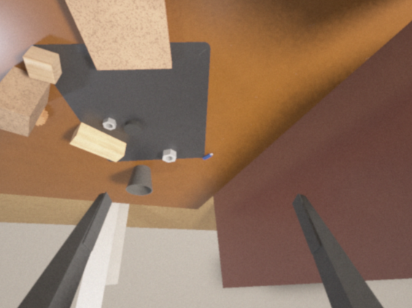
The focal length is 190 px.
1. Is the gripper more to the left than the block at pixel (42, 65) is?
No.
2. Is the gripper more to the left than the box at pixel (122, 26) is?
No.
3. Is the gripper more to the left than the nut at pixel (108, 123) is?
No.
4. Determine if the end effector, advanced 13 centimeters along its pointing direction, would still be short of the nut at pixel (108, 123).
Yes.
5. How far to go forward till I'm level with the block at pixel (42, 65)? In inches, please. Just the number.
10.3
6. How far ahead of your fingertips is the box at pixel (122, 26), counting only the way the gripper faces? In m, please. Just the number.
0.279
